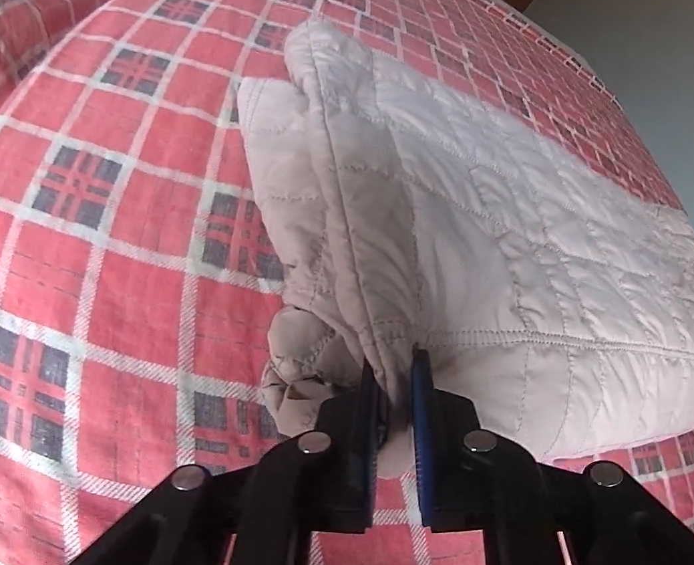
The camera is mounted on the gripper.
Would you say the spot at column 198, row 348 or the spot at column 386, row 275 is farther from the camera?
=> spot at column 198, row 348
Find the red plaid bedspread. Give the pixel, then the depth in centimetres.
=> column 61, row 216, 16cm
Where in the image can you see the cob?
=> not in the image
